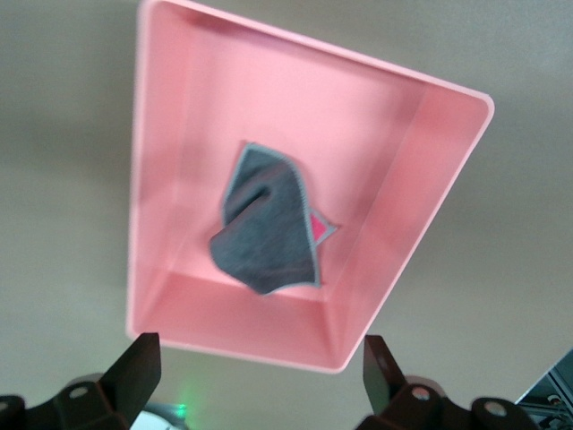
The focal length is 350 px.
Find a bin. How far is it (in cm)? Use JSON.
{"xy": [179, 134], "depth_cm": 34.5}
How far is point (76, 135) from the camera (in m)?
0.350
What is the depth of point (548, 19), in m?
0.298
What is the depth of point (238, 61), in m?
0.314
